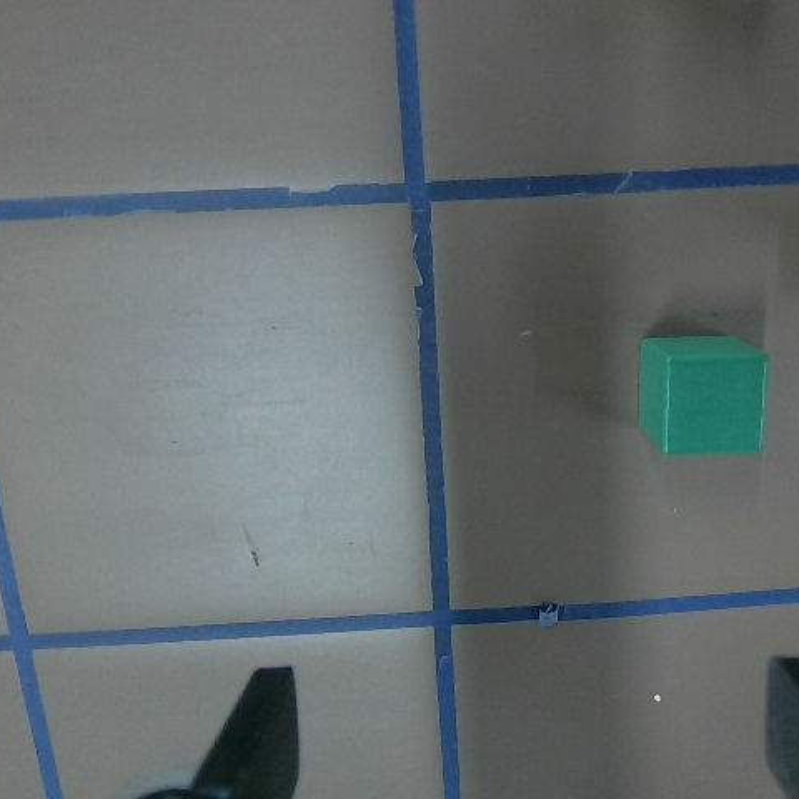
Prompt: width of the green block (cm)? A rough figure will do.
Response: 6 cm.

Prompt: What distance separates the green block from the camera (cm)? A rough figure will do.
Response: 37 cm.

